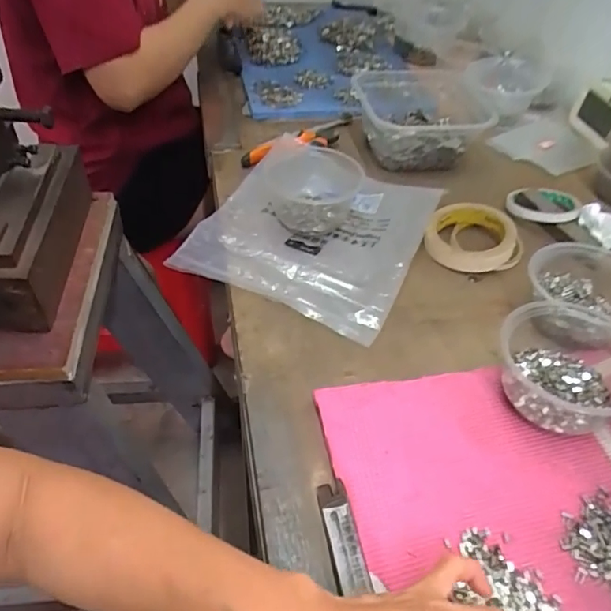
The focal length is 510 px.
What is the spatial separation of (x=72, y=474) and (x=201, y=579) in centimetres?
11.6

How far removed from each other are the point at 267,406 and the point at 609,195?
0.542m

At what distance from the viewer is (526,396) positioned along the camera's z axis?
420 mm

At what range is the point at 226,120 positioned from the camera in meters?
0.757

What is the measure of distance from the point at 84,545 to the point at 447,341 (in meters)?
0.349

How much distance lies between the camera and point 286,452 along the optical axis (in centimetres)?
40.8

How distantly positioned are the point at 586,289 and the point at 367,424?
0.895 ft

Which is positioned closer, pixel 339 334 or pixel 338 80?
pixel 339 334

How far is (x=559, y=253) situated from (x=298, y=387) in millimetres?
290

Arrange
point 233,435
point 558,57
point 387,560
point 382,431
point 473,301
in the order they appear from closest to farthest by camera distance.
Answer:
point 387,560 → point 382,431 → point 473,301 → point 558,57 → point 233,435

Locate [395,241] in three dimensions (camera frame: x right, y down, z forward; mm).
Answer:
(101, -72, 576)

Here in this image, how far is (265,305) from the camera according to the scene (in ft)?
1.668

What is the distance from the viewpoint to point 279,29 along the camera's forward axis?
1013 mm

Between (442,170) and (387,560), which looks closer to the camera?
(387,560)

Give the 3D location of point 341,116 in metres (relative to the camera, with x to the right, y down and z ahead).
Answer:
(0.053, -0.278, 0.756)

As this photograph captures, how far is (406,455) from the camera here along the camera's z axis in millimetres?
400

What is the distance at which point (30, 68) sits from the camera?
0.778 m

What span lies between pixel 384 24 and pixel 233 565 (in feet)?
3.467

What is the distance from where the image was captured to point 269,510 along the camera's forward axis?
37.8 centimetres

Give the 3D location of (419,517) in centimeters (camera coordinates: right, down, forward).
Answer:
(8.2, 15.2, 36.9)

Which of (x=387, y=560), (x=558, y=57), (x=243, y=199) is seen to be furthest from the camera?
(x=558, y=57)

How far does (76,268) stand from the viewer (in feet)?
1.876

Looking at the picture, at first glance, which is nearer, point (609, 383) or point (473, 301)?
point (609, 383)
